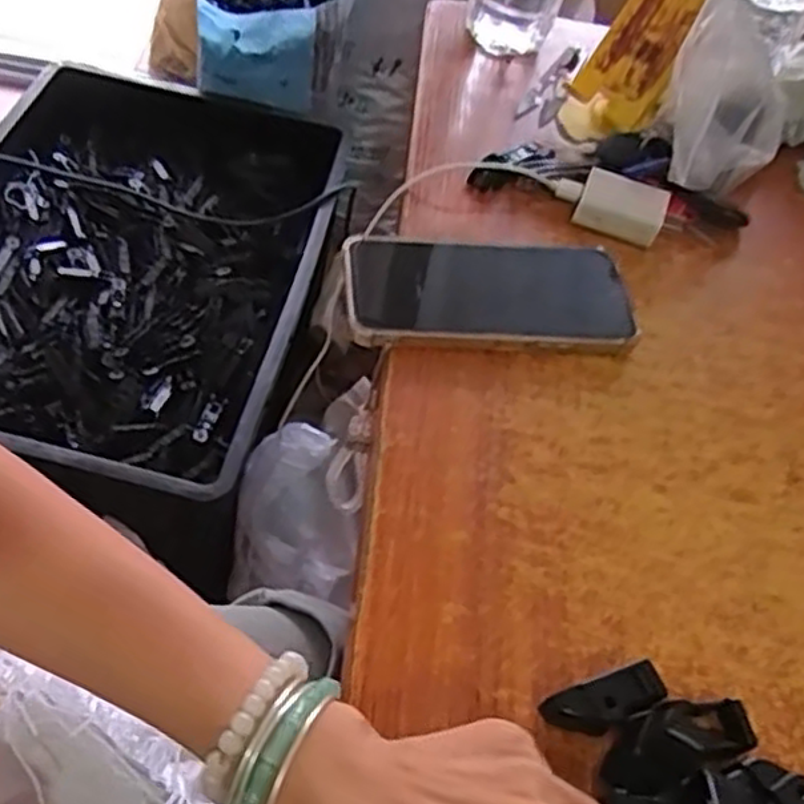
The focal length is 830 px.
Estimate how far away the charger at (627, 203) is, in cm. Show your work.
Endpoints: (579, 195), (664, 223)
Real size ~ 5.8 cm
Size in pixels = sqrt((664 - 579)**2 + (223 - 195)**2) = 89 px
Distance from the camera = focal length * real size / size in pixels = 830 * 5.8 / 89 = 54.1 cm
